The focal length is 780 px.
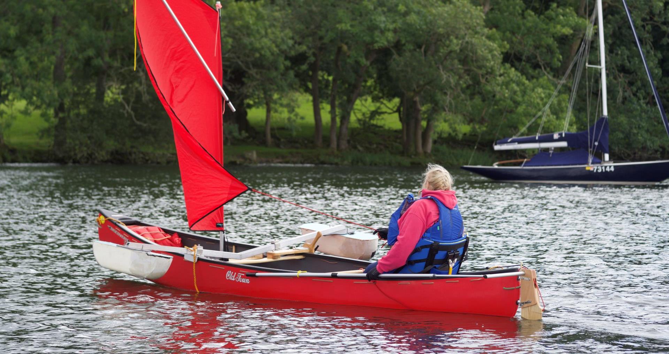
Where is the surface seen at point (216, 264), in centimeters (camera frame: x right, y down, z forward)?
(-202, 150, 1332)

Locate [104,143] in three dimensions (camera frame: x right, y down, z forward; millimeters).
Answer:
(-15524, -2288, 52375)

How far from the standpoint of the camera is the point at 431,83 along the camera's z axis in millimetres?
53062

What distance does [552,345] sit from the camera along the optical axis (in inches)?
410

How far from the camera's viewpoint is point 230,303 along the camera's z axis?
12977mm

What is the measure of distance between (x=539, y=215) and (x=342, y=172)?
860 inches

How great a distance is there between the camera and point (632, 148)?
5700 cm

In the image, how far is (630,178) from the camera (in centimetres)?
3959

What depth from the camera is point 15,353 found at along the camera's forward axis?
10.1 meters

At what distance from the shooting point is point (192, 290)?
13898 millimetres

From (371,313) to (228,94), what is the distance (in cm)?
4552

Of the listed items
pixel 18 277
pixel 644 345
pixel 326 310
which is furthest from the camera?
pixel 18 277

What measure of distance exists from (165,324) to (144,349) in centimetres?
132

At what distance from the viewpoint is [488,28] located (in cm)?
5491

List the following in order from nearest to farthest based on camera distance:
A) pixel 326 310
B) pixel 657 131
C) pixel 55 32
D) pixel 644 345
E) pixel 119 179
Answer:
pixel 644 345 < pixel 326 310 < pixel 119 179 < pixel 55 32 < pixel 657 131

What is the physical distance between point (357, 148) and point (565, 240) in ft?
132

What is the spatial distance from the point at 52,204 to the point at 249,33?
83.7ft

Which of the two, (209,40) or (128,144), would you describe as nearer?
(209,40)

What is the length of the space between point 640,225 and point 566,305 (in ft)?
36.4

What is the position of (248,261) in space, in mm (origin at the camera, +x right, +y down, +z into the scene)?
(-1494, 1470, 13531)

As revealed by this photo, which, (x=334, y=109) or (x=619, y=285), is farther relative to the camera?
(x=334, y=109)

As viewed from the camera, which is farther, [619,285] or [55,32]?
[55,32]

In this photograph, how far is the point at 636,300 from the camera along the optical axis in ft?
42.4
